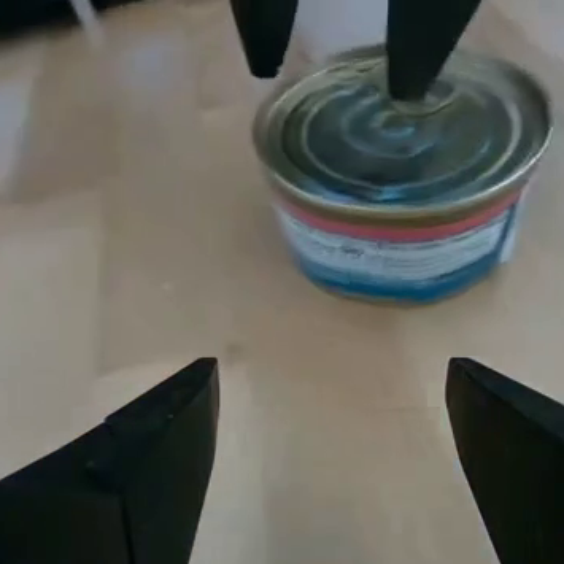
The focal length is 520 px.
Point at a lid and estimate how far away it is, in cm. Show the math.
Location: (378, 156)
Opposite edges: (256, 130), (548, 130)
Apparent span = 548 − 256 = 292 px
Real span ≈ 9.3 cm
Distance from the camera = focal length × real span ÷ apparent span = 520 × 9.3 ÷ 292 = 16.6 cm
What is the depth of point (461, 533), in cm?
14.6
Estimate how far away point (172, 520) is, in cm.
7.6
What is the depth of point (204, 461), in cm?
9.2
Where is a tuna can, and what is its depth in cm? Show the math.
Location: (399, 180)
Opposite edges: (265, 167), (528, 183)
Apparent span = √((528 − 265)² + (183 − 167)²) = 263 px
Real span ≈ 8.1 cm
Distance from the camera = focal length × real span ÷ apparent span = 520 × 8.1 ÷ 263 = 16.0 cm
